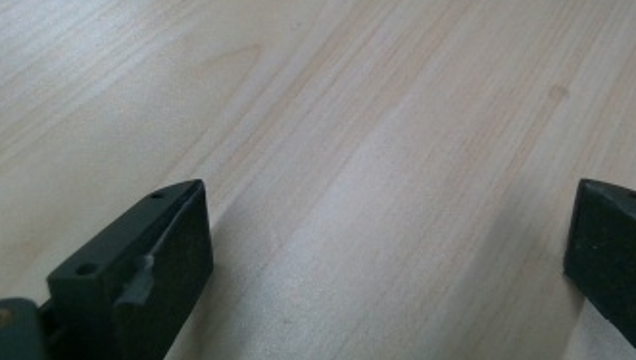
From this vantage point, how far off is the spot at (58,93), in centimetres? 13.3 centimetres.
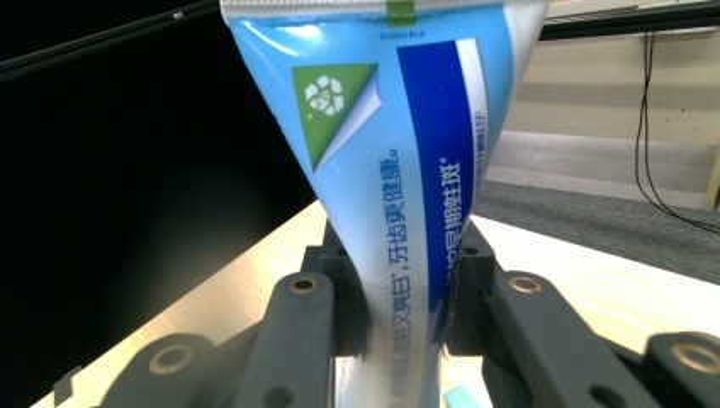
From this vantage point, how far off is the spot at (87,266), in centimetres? 117.3 centimetres.
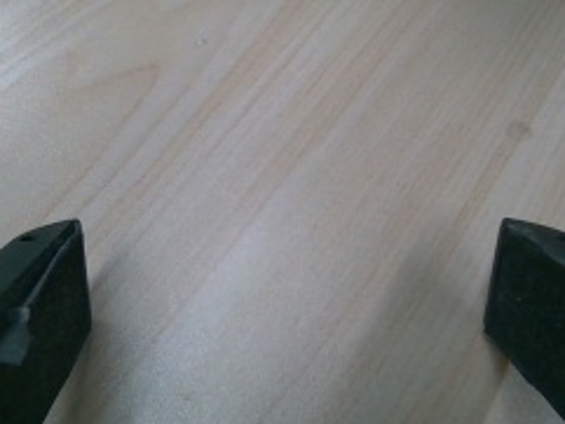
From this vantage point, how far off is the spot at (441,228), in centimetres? 11.8 centimetres.
